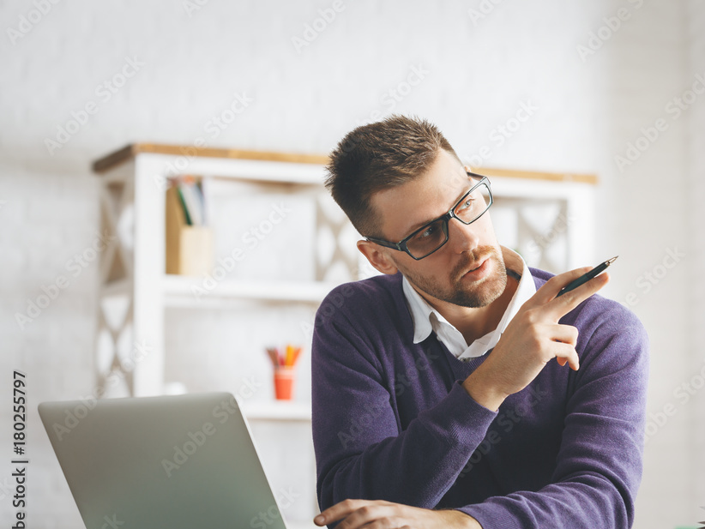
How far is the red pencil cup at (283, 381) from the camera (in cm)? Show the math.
Endpoints: (284, 366), (284, 400)
Physical size ≈ 8.8 cm
Size in pixels = 400 - 366 = 34 px
Focal length ≈ 2160 px
Distance from the camera = focal length · physical size / size in pixels = 2160 · 8.8 / 34 = 559.1 cm
